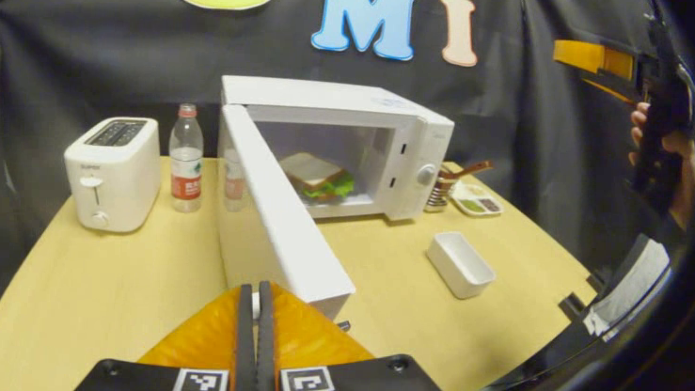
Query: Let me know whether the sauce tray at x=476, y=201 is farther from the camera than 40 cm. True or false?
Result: true
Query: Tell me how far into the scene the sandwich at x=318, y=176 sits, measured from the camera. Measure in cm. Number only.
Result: 64.9
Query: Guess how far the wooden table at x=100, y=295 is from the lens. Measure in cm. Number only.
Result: 31.1
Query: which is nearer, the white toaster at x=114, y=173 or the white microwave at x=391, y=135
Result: white toaster
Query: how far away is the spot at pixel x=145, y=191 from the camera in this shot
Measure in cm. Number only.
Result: 47.4
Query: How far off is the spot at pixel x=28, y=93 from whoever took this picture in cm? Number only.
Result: 39.7
